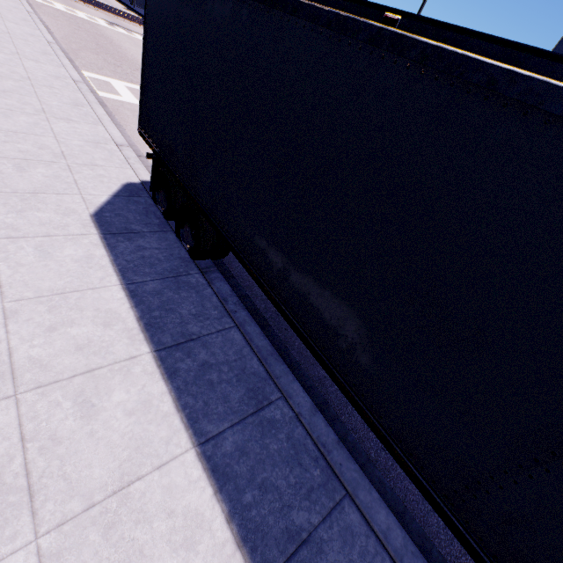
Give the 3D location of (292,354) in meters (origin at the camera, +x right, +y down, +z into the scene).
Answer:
(0.18, 1.18, 4.59)

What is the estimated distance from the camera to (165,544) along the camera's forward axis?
2.33 m

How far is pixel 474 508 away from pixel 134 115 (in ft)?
42.6

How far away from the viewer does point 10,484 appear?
7.42ft

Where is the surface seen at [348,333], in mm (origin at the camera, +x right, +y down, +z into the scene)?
(662, 515, 2768)

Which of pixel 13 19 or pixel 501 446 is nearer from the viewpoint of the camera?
pixel 501 446

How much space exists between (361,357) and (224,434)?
1744 millimetres

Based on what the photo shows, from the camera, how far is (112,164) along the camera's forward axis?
6500mm

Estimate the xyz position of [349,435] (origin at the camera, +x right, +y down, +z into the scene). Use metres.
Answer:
(0.94, 2.12, 3.88)

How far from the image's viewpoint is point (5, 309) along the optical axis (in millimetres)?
3252

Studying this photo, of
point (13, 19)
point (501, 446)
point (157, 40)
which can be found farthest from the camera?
point (13, 19)

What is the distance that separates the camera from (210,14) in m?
3.53

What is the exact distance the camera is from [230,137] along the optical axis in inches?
144

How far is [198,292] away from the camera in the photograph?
4543 millimetres

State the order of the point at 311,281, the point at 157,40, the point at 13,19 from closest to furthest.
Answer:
the point at 311,281
the point at 157,40
the point at 13,19

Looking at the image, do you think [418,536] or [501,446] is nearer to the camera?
[501,446]

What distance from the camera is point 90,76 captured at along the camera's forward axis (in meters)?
11.5

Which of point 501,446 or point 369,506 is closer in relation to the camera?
point 501,446

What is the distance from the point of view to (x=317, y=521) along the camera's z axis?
2.84 meters

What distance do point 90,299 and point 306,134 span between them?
11.2 feet

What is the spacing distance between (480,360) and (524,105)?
1.59 metres

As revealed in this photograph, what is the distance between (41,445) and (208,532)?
65.8 inches

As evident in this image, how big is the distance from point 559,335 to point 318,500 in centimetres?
270
